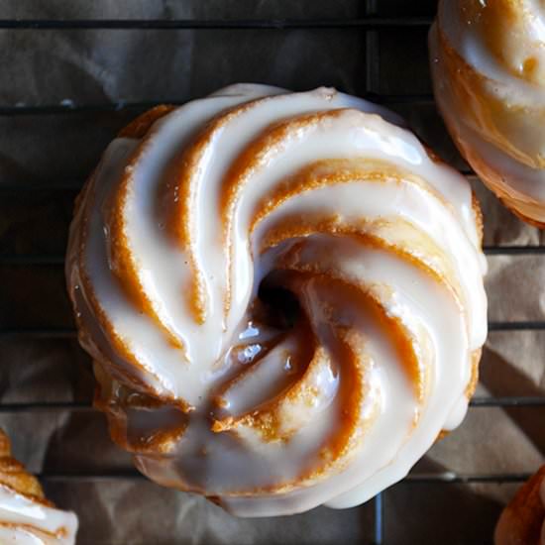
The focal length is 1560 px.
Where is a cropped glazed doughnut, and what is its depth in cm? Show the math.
Location: (277, 296)
Edges: (182, 106), (376, 492)
Size in the image = sqrt((376 - 182)**2 + (492 - 106)**2) = 432 px
Real size ~ 8.2 cm
Distance = focal length * real size / size in the image = 1560 * 8.2 / 432 = 29.6 cm
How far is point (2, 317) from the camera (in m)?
0.341
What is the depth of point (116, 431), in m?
0.311
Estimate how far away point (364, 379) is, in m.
0.294
